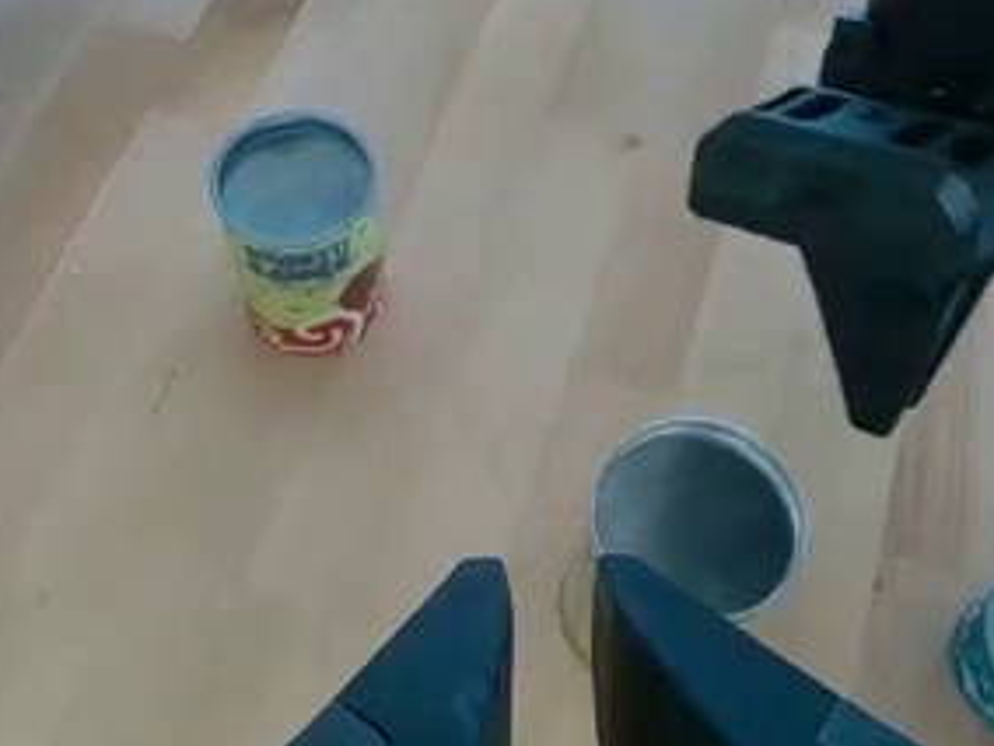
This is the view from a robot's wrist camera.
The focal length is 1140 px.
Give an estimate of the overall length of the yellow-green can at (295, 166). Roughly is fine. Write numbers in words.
ten centimetres

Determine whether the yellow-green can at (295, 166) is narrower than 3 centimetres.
no

